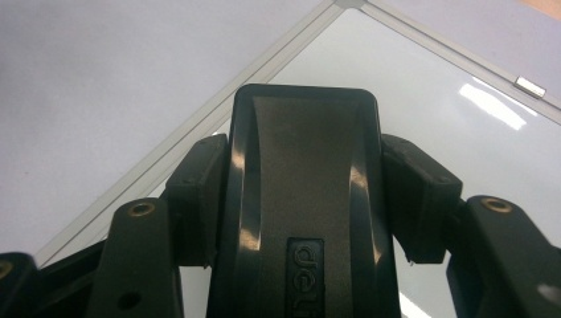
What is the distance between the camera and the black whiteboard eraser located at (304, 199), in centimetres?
8.4 centimetres
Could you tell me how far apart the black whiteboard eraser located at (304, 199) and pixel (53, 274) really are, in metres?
0.062 metres
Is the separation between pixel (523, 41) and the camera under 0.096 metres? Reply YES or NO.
NO
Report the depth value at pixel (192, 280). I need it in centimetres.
13.4 centimetres
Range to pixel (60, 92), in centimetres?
18.5 centimetres
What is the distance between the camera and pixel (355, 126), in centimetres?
9.5 centimetres
